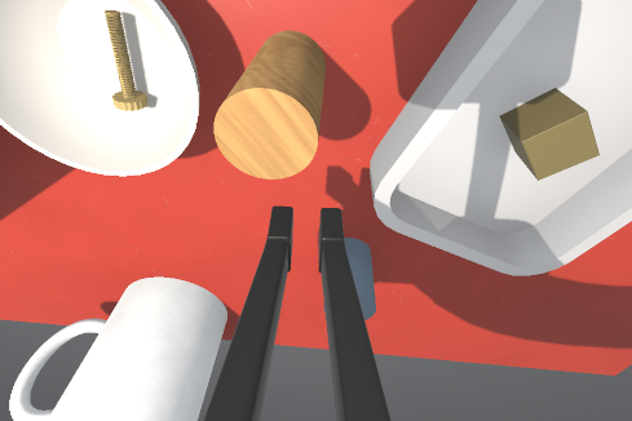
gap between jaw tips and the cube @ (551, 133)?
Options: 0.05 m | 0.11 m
0.11 m
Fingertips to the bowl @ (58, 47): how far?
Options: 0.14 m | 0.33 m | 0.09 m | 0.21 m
0.14 m
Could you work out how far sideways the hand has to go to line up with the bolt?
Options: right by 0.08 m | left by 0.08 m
left by 0.08 m
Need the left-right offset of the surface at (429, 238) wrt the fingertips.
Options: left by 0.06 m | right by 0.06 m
right by 0.06 m
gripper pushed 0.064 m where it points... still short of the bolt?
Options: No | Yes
No
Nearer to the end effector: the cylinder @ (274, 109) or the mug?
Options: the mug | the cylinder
the cylinder
